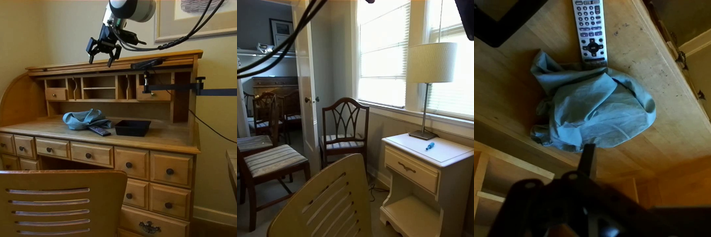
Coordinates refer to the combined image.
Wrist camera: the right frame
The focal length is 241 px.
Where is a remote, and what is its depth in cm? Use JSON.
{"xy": [592, 33], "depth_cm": 44.0}
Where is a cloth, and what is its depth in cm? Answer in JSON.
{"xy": [602, 108], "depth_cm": 48.0}
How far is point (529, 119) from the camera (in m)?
0.64
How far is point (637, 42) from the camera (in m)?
0.50
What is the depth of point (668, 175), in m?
1.02
